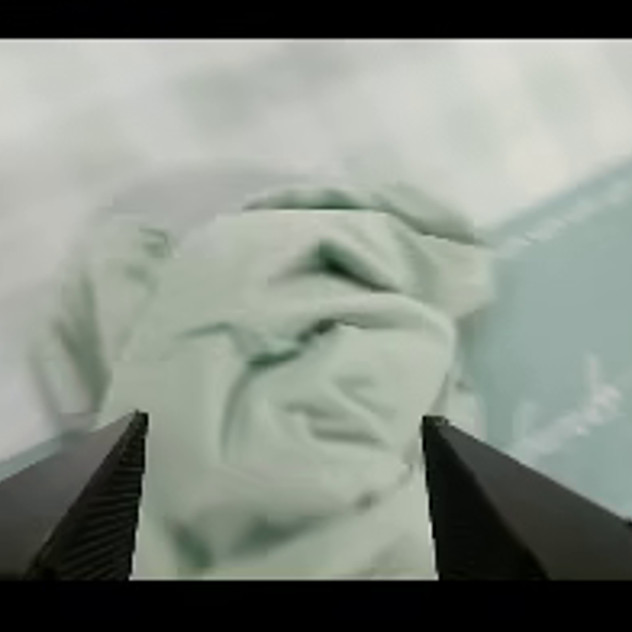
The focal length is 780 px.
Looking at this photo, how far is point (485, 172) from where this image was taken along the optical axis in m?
0.522

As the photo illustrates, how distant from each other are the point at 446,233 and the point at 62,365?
0.254m

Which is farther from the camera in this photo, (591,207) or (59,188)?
(591,207)

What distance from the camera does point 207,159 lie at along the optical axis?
0.453m

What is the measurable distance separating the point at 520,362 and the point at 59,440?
298mm

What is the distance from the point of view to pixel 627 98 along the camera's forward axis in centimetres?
57.2

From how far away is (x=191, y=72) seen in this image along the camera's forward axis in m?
0.453

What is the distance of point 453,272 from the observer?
508 mm

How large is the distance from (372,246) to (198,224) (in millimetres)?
106

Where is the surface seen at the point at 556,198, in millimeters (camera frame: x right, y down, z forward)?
(166, -82, 542)

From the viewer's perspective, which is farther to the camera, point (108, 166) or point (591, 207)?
point (591, 207)

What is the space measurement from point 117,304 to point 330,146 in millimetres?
164

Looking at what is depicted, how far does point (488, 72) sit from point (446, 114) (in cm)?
4.7

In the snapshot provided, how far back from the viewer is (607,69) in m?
0.568

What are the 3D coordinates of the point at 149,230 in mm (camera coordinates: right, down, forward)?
(-94, -49, 438)

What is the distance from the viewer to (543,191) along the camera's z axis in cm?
53.9

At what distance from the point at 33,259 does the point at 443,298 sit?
0.251 meters

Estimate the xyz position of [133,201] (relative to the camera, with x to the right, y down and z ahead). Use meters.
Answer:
(-0.103, -0.065, 0.436)

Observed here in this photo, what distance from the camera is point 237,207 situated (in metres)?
0.456

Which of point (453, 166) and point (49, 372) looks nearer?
point (49, 372)

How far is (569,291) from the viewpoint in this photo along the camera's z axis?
0.540 m
